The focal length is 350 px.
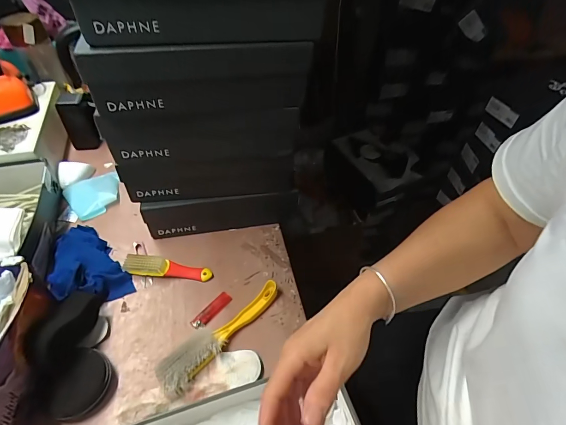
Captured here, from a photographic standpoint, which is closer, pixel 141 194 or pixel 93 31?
pixel 93 31

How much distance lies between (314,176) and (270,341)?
687mm

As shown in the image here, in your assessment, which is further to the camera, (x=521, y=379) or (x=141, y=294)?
(x=141, y=294)

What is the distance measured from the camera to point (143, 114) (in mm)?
481

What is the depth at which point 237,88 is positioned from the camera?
47.3 cm

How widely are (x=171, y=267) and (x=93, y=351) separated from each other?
179 mm

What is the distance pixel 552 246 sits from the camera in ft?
0.763

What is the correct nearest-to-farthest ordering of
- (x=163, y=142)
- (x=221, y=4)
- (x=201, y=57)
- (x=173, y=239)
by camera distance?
(x=221, y=4)
(x=201, y=57)
(x=163, y=142)
(x=173, y=239)

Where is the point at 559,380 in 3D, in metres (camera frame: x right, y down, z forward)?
(0.161, 0.098, 0.201)

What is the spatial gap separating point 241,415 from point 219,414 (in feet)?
0.108

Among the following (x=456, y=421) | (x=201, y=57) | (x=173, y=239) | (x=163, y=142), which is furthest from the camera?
(x=173, y=239)

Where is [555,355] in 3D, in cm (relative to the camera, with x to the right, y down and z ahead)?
(16.0, 8.4, 20.3)

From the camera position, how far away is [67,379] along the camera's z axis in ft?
1.622

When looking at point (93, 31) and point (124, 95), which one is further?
point (124, 95)

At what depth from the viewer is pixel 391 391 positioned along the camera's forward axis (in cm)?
45.7

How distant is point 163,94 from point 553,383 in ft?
1.602

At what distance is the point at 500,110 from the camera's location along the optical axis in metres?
0.944

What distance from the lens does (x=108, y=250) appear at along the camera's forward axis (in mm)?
666

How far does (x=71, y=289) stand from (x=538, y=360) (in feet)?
1.955

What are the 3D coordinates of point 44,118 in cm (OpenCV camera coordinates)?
(-52.0, -20.6, 75.3)

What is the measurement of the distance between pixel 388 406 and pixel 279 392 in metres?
0.236

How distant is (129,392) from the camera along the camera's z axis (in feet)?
1.657

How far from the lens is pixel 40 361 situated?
46.9cm
